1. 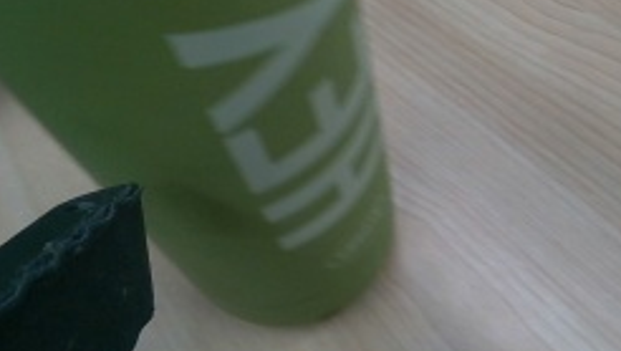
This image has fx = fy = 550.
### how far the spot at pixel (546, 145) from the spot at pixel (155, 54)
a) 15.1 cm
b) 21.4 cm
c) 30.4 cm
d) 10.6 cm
a

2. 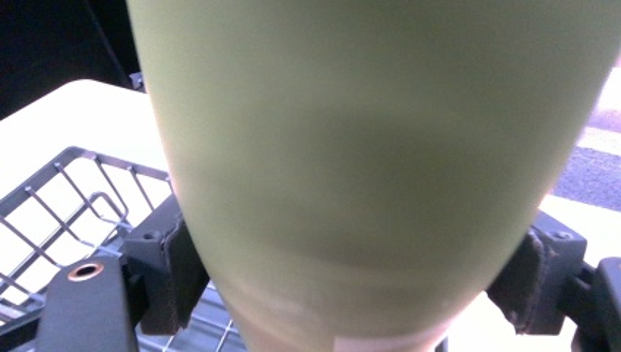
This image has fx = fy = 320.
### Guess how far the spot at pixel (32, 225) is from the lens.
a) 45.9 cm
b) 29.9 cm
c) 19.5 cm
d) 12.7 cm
b

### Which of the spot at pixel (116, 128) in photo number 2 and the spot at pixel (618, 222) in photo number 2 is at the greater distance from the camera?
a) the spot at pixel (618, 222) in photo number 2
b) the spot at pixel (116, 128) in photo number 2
b

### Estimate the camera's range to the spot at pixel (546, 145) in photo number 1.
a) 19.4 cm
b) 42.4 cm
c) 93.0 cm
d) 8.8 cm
a

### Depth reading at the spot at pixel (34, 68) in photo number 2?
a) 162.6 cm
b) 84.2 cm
b

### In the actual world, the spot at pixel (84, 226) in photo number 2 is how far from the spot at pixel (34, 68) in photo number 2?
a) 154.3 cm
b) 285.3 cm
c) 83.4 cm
c

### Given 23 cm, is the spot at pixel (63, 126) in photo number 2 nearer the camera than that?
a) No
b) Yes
a

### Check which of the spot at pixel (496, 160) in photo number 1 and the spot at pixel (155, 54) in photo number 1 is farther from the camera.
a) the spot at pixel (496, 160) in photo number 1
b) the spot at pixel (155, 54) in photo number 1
a

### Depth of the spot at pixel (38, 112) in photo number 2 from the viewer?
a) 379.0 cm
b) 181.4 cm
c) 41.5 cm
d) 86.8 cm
c

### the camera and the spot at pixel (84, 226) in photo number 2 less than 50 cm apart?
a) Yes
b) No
a

